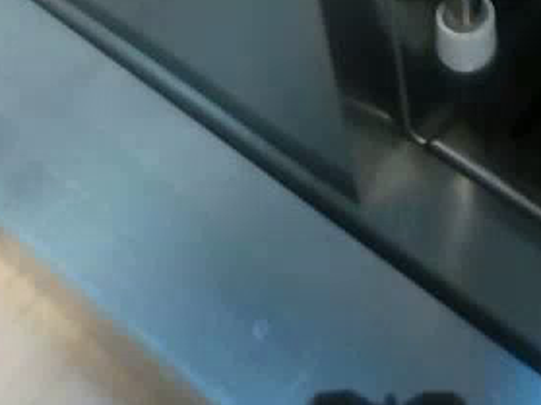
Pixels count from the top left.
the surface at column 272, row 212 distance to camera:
27.8 centimetres.
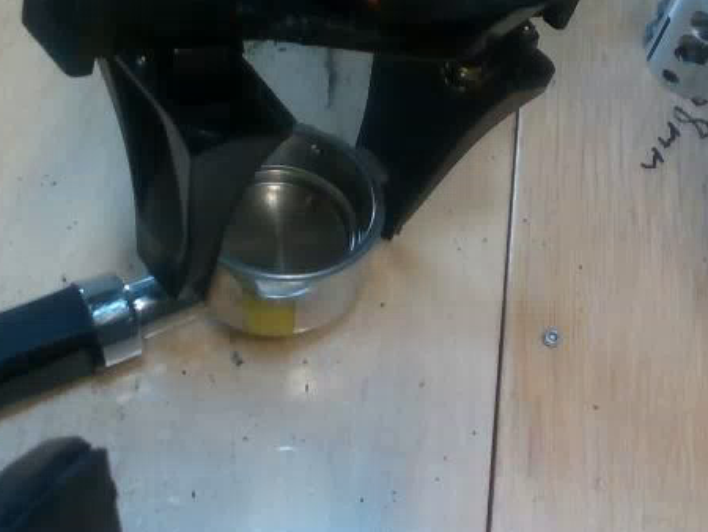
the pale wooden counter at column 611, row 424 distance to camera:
29.1 centimetres.
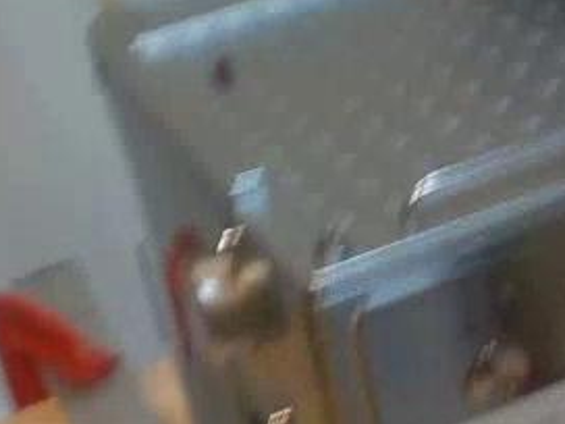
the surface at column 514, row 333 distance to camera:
34.8 centimetres.
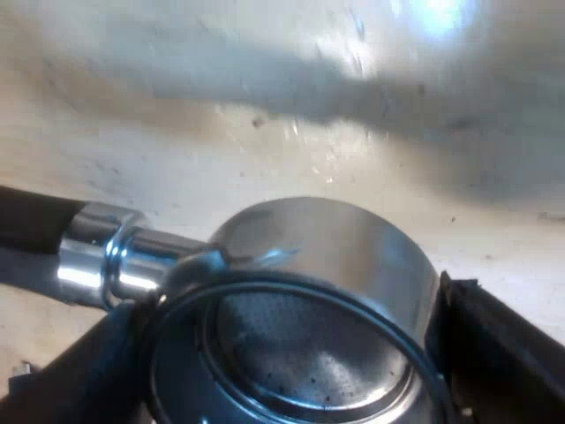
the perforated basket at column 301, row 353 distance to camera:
12.2 centimetres.
